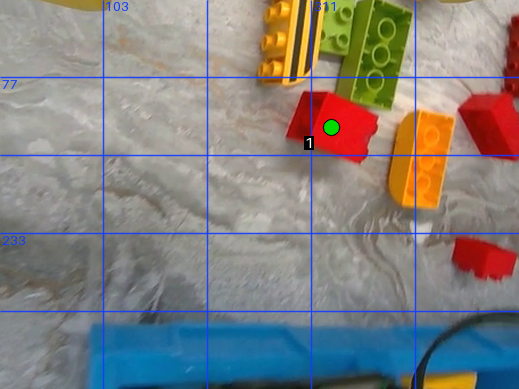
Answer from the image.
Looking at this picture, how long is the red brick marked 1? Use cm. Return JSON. {"result_cm": 4.8}
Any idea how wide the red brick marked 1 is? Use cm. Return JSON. {"result_cm": 3.2}
